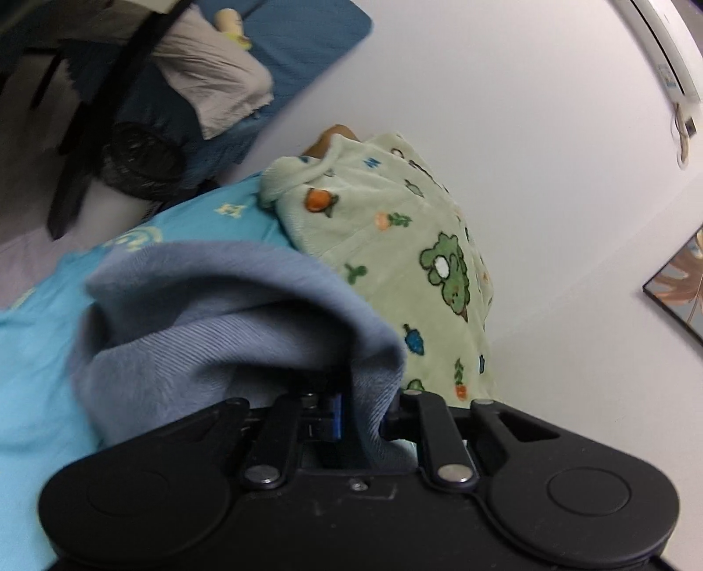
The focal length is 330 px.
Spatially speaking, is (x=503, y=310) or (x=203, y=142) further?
(x=503, y=310)

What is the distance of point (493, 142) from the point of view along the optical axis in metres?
0.971

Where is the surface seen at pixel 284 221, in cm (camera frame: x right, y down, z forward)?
(-12.5, -13.5, 52.8)

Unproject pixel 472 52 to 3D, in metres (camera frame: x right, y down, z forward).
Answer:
(0.384, -0.845, 0.818)

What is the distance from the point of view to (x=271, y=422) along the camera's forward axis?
0.083m

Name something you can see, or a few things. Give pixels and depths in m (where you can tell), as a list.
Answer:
- green blanket (395, 246): 0.592 m
- jeans (219, 325)

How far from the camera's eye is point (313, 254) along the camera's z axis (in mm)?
527

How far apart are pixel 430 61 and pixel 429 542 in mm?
1186

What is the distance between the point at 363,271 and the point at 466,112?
78.4cm

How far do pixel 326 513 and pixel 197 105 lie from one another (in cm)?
72.8

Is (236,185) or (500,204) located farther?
(500,204)

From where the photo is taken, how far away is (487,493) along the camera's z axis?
0.175ft

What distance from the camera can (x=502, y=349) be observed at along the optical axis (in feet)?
4.173

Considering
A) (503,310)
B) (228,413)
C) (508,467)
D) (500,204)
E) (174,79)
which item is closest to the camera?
(508,467)

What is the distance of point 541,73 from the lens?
2.681ft

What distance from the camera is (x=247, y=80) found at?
0.555 meters

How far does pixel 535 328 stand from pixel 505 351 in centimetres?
16.0

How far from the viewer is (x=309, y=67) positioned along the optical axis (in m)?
0.824
